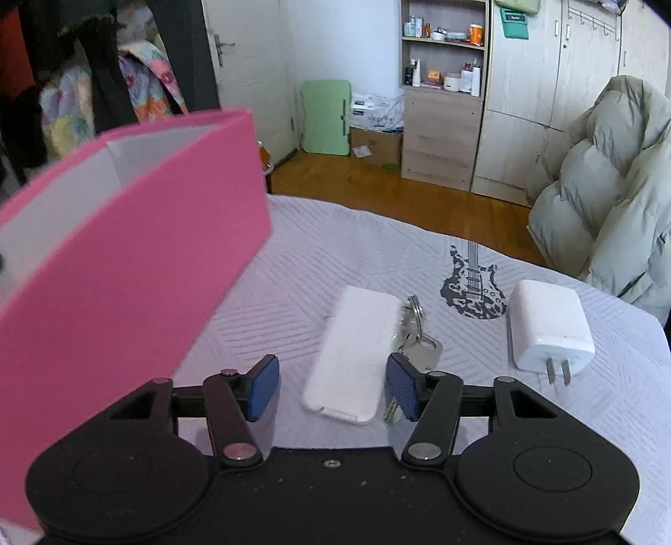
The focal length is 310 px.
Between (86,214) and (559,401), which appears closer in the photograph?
(559,401)

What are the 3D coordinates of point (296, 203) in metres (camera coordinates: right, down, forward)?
(-0.031, -0.080, 0.277)

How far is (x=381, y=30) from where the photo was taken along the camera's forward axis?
4.724 ft

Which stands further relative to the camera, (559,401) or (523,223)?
(523,223)

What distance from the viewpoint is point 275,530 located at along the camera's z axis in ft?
0.124

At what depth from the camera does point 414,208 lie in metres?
1.601

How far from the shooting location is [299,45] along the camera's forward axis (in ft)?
5.563

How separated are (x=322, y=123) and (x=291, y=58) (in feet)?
1.874

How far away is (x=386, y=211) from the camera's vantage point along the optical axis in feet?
5.226

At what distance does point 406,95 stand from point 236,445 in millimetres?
1879

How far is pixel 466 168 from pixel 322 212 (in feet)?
5.626

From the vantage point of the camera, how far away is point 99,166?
0.808 feet

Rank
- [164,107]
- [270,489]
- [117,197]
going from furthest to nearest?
1. [164,107]
2. [117,197]
3. [270,489]

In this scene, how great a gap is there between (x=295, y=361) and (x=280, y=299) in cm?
4.9

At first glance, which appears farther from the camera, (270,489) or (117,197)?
(117,197)

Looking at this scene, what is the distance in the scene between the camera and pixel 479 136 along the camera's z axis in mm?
1459

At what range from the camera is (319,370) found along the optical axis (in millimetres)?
164

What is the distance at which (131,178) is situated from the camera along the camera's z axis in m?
0.271

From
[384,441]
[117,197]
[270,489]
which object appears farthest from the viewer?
[384,441]

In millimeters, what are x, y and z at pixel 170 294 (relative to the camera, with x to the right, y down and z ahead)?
(-88, 2, 157)

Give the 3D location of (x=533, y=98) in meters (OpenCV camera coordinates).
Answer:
(1.052, -1.003, 1.143)

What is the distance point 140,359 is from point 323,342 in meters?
0.103
